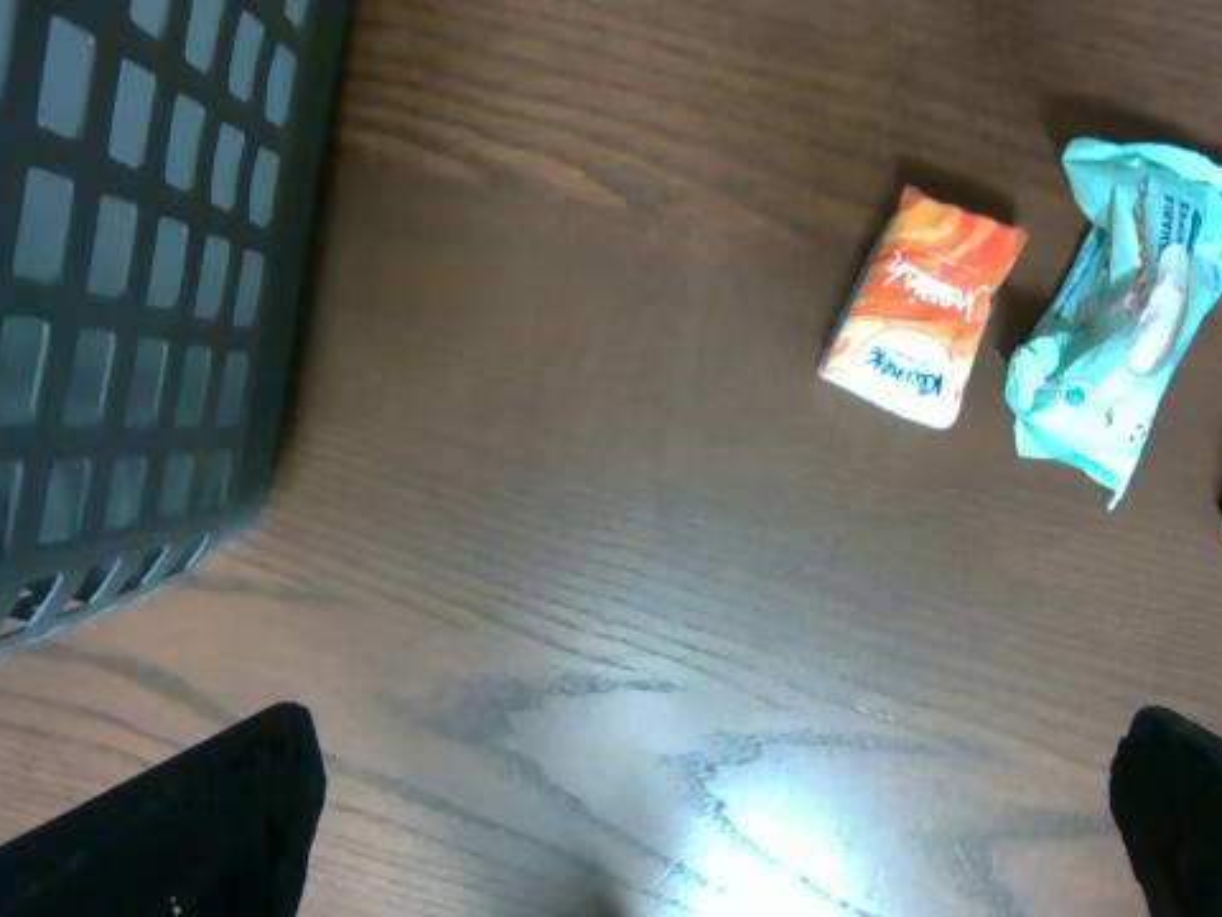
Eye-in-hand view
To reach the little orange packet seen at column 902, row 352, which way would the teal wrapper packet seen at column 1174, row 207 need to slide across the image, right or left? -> Left
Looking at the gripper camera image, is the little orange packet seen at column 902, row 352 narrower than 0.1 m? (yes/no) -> Yes
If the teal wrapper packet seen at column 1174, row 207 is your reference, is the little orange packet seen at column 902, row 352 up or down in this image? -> Down
